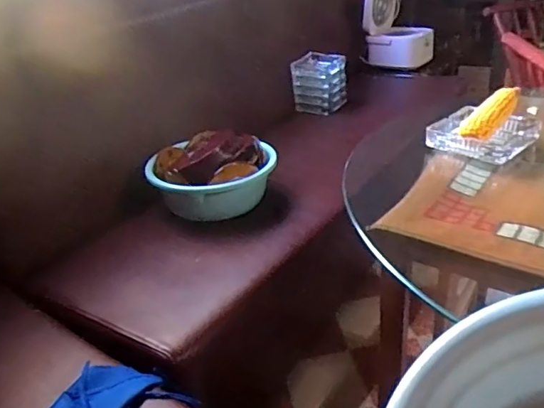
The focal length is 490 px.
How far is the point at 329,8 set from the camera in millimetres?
2057

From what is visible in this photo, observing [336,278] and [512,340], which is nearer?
[512,340]

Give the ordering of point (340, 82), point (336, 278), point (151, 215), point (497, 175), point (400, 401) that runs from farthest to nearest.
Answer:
point (340, 82), point (336, 278), point (151, 215), point (497, 175), point (400, 401)

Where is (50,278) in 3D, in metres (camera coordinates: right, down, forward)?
(-0.400, 0.134, 0.877)

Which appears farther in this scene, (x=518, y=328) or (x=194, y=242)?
(x=194, y=242)

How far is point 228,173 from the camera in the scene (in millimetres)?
1121

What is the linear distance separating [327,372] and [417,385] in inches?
36.86

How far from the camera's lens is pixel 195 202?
109.4 centimetres

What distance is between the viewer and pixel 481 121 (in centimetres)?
85.2

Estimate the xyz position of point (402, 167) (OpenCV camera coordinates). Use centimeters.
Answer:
(31.3, -8.8, 118.1)

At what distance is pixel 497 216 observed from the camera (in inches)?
28.33

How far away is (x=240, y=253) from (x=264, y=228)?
102 millimetres

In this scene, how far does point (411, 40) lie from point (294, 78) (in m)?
0.56

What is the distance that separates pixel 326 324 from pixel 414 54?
118.9 cm

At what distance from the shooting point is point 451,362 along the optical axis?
1.335 feet

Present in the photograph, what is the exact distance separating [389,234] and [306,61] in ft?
3.63

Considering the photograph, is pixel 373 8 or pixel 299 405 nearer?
pixel 299 405

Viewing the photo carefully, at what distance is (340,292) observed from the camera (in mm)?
1277

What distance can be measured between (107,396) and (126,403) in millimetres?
30

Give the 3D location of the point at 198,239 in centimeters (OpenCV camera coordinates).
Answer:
(-16.5, 8.1, 110.1)

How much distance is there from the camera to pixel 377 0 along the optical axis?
1926mm

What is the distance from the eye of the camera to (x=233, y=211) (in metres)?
1.17

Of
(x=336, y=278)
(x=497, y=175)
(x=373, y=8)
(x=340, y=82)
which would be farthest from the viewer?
(x=373, y=8)
